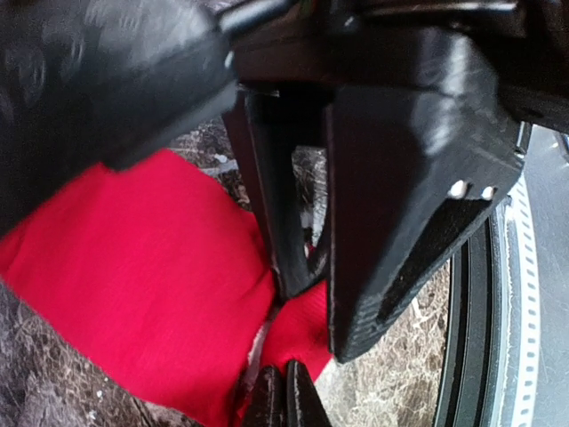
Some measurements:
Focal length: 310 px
How far ahead of your fingertips is the red fabric sock at <140, 261>, counting only the way the gripper faces? Roughly is fine.
Answer: 17 millimetres.
How much should the hand move in the plane perpendicular to the gripper's axis to point right at the red fabric sock at <140, 261>?
1) 47 millimetres right; 32 millimetres up
2) 47 millimetres left; 32 millimetres up
3) 47 millimetres left; 32 millimetres down
4) 47 millimetres right; 32 millimetres down
Answer: 2) 47 millimetres left; 32 millimetres up
